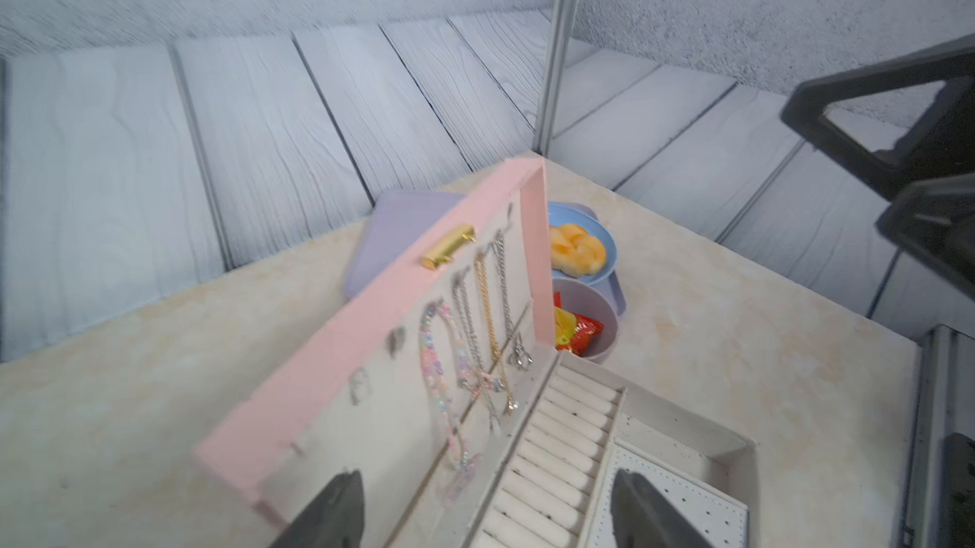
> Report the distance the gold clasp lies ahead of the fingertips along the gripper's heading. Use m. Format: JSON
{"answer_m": 0.091}
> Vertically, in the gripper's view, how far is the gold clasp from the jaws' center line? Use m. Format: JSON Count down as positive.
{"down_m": -0.020}
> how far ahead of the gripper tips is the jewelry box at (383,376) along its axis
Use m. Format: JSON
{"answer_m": 0.070}
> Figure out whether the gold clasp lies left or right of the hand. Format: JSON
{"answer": "left"}
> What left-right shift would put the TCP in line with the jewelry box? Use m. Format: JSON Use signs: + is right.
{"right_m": -0.043}
